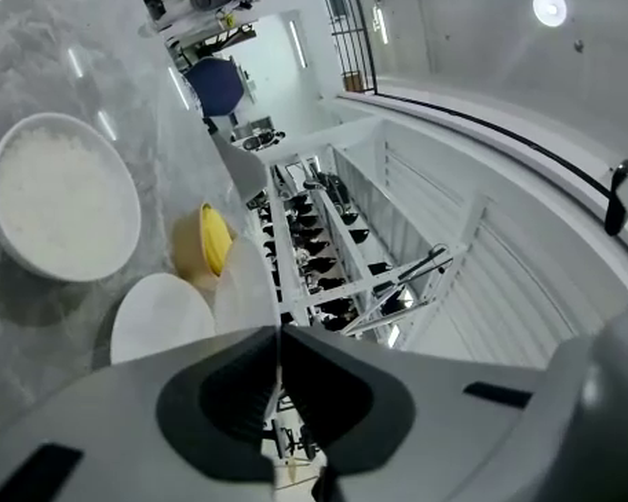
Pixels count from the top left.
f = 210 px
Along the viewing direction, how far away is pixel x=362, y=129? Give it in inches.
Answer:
93.8 inches
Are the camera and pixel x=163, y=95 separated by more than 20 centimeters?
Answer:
yes
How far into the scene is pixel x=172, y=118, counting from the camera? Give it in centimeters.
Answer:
31.3 centimeters
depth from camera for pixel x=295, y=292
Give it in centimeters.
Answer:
110.5 centimeters
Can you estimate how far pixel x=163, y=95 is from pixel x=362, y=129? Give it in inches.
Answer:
102.3 inches
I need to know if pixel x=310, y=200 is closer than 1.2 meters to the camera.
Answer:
no
